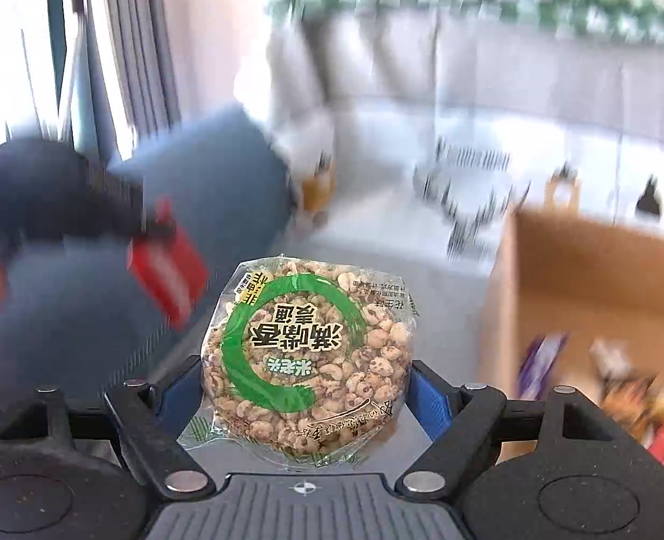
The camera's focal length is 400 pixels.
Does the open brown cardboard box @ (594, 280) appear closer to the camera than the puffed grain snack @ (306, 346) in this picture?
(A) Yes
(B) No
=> B
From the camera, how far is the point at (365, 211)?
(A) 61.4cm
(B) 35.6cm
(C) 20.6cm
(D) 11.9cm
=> A
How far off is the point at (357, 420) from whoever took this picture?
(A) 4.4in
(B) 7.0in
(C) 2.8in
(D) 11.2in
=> A
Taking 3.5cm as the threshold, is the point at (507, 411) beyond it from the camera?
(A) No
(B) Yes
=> B
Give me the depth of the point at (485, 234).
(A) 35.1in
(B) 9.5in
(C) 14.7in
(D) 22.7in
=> D
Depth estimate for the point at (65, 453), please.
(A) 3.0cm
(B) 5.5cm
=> B
